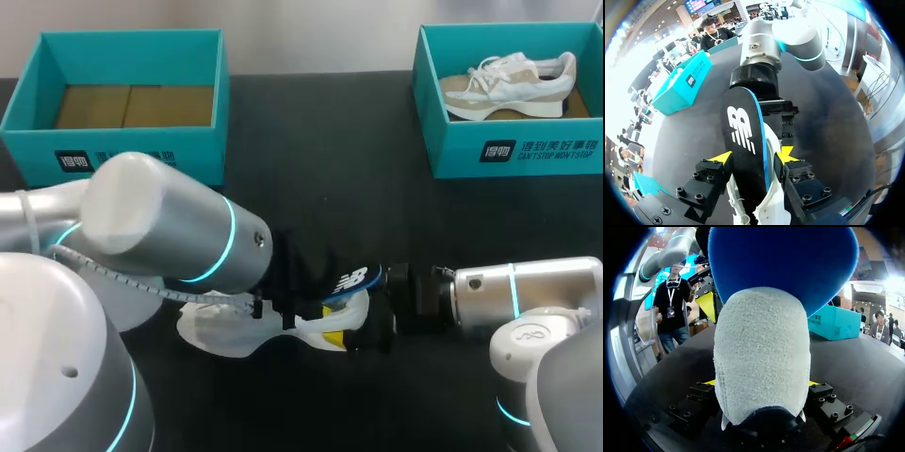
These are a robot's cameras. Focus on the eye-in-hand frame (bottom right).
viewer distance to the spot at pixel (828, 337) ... 0.34 m
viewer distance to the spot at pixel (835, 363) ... 0.19 m
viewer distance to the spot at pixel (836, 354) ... 0.23 m
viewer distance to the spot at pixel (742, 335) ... 0.05 m
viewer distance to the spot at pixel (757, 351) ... 0.05 m
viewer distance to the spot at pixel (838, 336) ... 0.33 m
